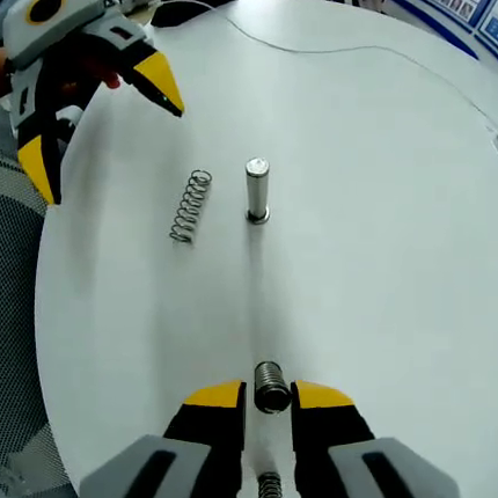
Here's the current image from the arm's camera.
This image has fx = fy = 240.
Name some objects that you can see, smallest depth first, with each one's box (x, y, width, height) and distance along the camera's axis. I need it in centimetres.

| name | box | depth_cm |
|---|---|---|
| silver metal pin | [246, 158, 24, 67] | 11.0 |
| metal spring | [169, 169, 44, 74] | 16.5 |

